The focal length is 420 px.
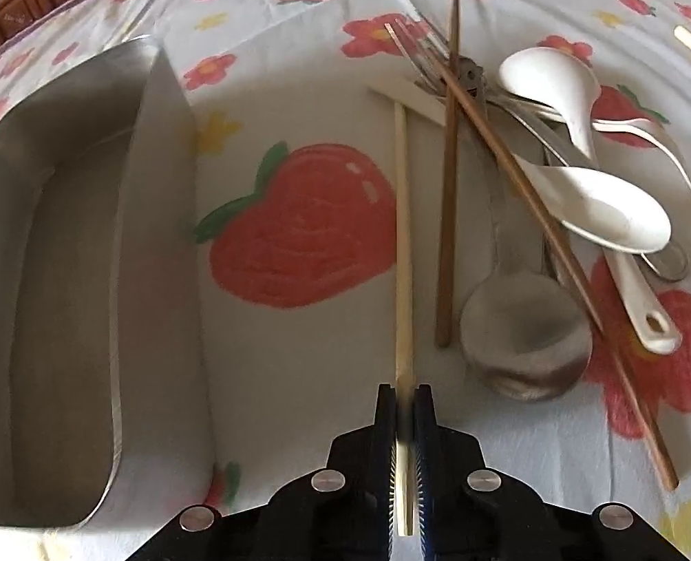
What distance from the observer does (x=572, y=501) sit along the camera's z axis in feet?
0.345

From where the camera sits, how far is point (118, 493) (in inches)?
3.12

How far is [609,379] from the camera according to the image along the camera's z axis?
12.0cm

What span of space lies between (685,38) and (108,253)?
0.410m

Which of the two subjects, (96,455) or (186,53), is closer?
(96,455)

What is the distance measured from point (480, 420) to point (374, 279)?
0.061 m

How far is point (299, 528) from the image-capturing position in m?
0.066

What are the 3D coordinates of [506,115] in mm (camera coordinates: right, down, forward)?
(72, -77, 174)

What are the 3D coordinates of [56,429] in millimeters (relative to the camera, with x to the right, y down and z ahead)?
(-126, 60, 141)

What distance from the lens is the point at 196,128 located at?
0.204 metres

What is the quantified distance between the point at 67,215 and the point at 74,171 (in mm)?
33

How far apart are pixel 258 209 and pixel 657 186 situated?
7.02 inches

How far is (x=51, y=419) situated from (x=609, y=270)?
0.775ft

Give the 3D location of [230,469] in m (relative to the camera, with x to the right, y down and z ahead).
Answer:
(-0.040, 0.062, 0.127)

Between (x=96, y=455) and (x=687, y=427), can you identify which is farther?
(x=96, y=455)

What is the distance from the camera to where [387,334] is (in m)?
0.140

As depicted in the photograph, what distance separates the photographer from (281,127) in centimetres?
19.4

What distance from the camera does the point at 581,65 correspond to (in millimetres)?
165

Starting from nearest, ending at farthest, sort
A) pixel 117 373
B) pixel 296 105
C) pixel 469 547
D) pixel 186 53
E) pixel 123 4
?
pixel 469 547 < pixel 117 373 < pixel 296 105 < pixel 186 53 < pixel 123 4

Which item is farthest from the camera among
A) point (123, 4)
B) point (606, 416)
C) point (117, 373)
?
point (123, 4)

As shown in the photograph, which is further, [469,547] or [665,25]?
[665,25]

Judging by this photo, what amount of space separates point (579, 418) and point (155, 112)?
190mm

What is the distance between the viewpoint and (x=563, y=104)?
0.512 ft
